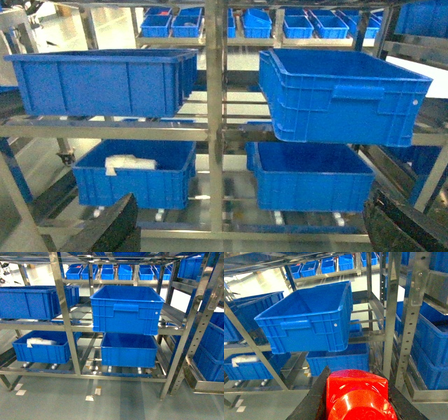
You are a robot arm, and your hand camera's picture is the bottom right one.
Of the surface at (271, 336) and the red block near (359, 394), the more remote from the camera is the surface at (271, 336).
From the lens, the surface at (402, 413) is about 0.062 meters away.
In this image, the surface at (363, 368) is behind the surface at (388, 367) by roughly 0.197 meters.
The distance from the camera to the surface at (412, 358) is 0.904 meters.
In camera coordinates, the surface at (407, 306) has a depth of 0.555 meters.
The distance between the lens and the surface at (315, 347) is 0.549 meters.
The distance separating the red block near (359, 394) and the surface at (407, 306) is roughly 0.580 meters.
